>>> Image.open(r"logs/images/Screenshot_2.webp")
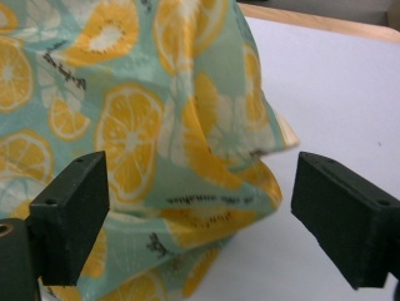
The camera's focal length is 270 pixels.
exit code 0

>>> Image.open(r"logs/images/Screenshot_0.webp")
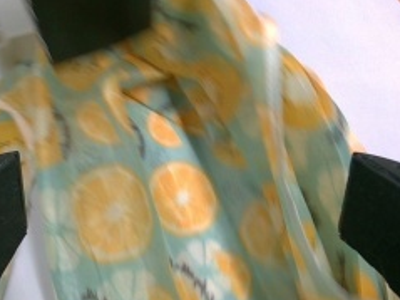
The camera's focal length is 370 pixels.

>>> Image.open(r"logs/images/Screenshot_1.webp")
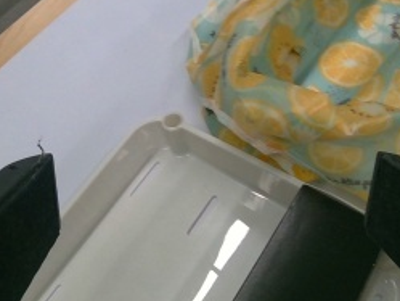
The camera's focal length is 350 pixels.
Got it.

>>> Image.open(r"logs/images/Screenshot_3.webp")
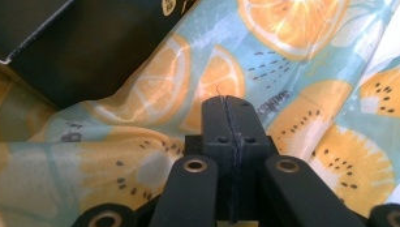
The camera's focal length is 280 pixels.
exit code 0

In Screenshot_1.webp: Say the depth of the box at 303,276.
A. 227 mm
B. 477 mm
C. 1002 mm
A.
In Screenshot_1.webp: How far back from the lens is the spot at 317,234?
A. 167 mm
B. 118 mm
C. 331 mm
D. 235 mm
D.
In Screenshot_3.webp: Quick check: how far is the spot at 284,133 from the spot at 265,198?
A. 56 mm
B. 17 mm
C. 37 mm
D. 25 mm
C.
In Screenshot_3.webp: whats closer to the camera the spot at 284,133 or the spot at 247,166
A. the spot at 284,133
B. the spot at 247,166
B.
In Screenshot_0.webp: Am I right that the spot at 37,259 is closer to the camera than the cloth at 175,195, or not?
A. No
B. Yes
B.
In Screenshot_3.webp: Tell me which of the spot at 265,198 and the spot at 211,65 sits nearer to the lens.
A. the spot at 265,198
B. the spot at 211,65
A.
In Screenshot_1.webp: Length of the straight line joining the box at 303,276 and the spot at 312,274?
6 mm
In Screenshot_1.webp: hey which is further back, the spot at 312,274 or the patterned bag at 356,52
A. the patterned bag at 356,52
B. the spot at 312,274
A.
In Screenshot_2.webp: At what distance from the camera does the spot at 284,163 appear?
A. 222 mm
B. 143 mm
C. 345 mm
A.
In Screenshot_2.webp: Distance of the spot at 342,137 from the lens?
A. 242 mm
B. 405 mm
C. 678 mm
A.
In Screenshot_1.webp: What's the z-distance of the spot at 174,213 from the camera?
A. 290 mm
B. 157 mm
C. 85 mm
A.
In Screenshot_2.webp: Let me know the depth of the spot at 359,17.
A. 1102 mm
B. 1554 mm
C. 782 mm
B.
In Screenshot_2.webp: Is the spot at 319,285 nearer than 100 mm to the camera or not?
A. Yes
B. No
B.
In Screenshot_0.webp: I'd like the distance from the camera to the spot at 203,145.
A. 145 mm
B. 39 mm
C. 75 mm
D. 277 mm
D.
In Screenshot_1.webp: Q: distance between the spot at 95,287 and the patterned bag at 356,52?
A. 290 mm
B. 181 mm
A.
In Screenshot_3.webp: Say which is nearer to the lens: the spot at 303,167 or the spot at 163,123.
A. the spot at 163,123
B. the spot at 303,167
B.
